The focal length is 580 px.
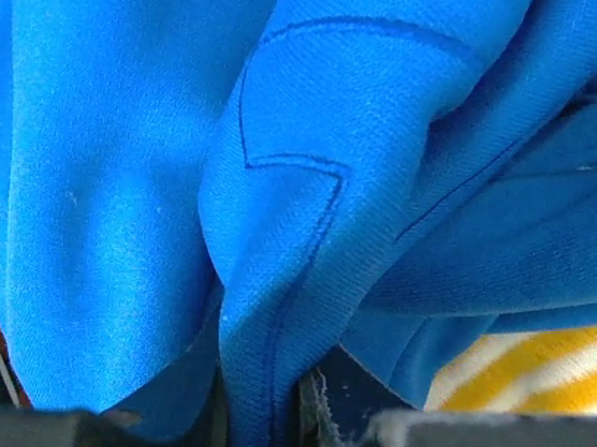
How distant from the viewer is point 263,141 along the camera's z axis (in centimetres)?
11.2

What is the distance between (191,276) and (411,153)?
6.7 centimetres

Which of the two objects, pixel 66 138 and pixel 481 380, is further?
pixel 481 380

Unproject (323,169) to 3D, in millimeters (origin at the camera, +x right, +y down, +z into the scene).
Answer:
(4, -10, 103)

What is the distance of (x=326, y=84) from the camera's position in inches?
4.28

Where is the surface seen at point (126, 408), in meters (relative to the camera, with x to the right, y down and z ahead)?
(-0.024, 0.026, 0.079)

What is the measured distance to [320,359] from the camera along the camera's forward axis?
0.325 feet

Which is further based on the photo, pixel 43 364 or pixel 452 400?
pixel 452 400

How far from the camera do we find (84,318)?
15.1 centimetres

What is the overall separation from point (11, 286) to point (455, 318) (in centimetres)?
12.7

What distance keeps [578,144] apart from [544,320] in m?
0.050

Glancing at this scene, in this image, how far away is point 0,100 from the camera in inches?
7.04

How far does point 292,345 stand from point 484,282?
0.072 meters

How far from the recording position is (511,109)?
0.132m

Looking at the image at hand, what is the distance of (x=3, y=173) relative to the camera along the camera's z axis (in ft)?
0.576

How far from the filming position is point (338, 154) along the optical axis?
0.104 m

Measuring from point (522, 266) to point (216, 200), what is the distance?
8.2 centimetres

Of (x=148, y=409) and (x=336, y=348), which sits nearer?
(x=148, y=409)

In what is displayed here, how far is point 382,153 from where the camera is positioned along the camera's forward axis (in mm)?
102

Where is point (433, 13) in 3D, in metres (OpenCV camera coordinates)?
(0.025, -0.039, 0.108)

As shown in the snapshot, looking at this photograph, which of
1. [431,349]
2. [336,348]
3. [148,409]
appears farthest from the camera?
[431,349]

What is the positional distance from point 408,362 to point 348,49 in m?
0.091

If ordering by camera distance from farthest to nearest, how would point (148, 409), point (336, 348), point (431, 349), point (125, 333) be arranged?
point (431, 349)
point (125, 333)
point (336, 348)
point (148, 409)
